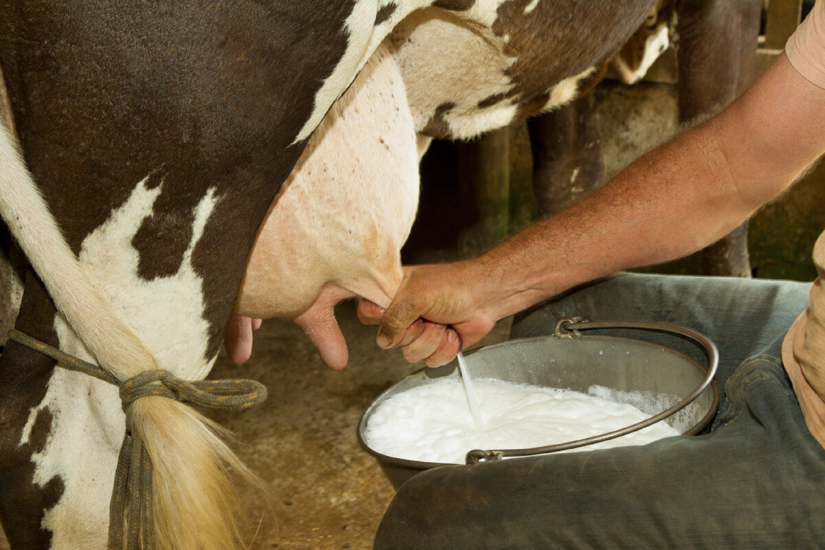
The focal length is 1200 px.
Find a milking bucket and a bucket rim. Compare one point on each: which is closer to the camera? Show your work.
Milking bucket: pixel (581, 373), depth: about 114.1 cm
Bucket rim: pixel (585, 441), depth: about 89.8 cm
Comparison: 89.8 < 114.1
Closer to the camera: bucket rim
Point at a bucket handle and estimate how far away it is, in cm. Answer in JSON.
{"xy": [625, 430], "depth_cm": 89.9}
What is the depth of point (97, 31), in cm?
90.7
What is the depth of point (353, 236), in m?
1.24
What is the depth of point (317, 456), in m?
1.54
